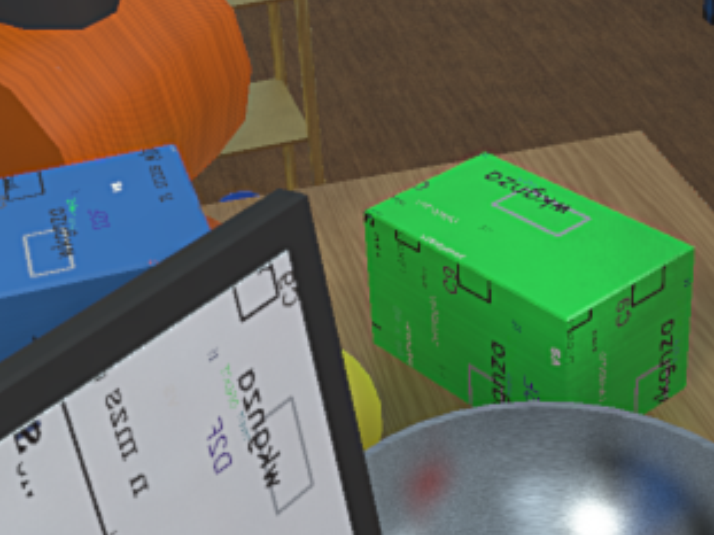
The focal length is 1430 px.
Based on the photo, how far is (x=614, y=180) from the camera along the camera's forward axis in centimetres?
67.5

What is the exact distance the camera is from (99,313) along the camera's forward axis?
0.818ft

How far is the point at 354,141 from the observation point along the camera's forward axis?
7.947ft

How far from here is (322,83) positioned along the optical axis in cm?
262.3

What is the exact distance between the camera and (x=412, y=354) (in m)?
0.56

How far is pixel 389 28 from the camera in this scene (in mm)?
2814

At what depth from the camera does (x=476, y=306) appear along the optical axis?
51.0 centimetres

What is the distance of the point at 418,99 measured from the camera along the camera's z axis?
8.326 ft
